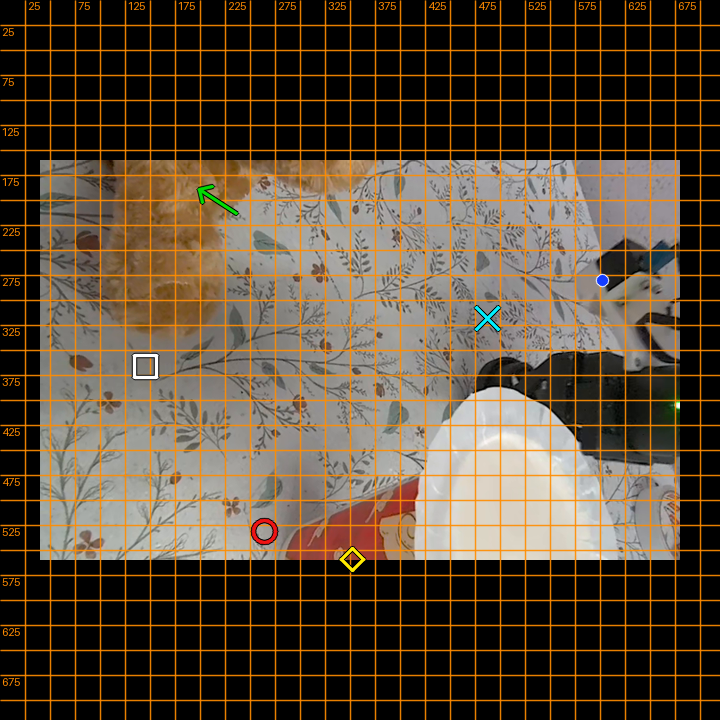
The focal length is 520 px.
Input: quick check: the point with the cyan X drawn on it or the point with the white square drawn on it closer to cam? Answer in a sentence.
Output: The point with the white square drawn on it is closest.
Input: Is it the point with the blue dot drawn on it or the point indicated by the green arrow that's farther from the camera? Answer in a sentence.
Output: The point with the blue dot drawn on it is further away.
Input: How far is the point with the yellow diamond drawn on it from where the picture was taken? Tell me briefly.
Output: Around 0.252 m.
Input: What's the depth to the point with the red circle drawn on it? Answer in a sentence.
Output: The depth is 0.325 m.
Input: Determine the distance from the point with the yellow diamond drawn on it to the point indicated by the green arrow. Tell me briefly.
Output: Around 0.213 m, point to point.
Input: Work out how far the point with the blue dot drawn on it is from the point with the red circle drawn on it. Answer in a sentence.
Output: They're about 0.304 m apart.
